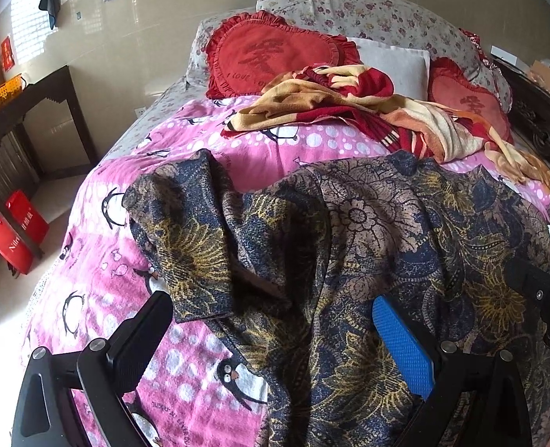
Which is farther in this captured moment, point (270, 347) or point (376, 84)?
point (376, 84)

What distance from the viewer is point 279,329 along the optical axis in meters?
0.161

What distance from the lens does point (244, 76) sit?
54.4 centimetres

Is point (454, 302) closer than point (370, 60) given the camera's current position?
Yes

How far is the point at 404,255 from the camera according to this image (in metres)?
0.188

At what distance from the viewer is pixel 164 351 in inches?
6.31

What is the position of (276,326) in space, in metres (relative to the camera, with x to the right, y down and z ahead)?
(0.001, 0.074, 0.162)

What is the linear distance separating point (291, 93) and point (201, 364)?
0.318 metres

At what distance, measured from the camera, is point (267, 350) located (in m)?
0.153

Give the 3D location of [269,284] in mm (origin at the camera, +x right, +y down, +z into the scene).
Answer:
(-4, 44, 170)

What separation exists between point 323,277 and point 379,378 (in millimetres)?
96

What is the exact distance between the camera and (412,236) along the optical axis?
0.629 feet

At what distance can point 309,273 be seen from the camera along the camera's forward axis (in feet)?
0.609

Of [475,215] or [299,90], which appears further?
[299,90]

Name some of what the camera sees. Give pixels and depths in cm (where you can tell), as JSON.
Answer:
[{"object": "dark wooden table", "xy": [21, 130]}, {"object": "pink penguin bedspread", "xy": [102, 300], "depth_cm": 17.1}]

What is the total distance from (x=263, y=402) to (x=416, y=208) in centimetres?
21.3

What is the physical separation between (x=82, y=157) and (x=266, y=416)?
185.8cm

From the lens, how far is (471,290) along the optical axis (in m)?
0.172
